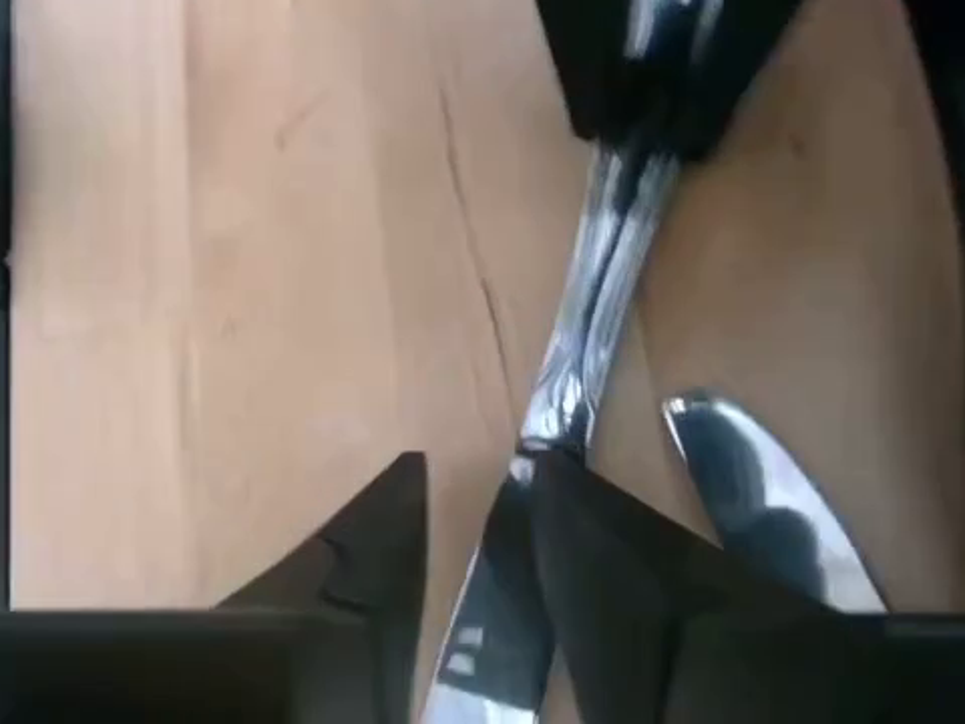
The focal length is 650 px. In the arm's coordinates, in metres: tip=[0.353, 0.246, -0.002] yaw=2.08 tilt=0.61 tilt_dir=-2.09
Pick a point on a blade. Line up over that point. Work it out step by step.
Blade: at (744, 459)
Going straight down, the gripper lands at: (499, 473)
Gap right in the picture ≈ 0.040 m
Gap up in the picture ≈ 0.003 m
Picture right, in the arm's axes = (cos(yaw), sin(yaw)) = (cos(2.08), sin(2.08)) = (-0.487, 0.873)
Picture up, in the arm's axes = (-sin(yaw), cos(yaw)) = (-0.873, -0.487)
Move = gap right × picture right + gap up × picture up = 0.040 × (-0.487, 0.873) + 0.003 × (-0.873, -0.487) = (-0.022, 0.033) m
New position = tip + move = (0.353, 0.246) + (-0.022, 0.033) = (0.331, 0.279) m
Length of the move = √((-0.022)² + 0.033²) = 0.040 m
Lined up to begin with (within 0.02 m)? 0.040 ≥ 0.02, so no
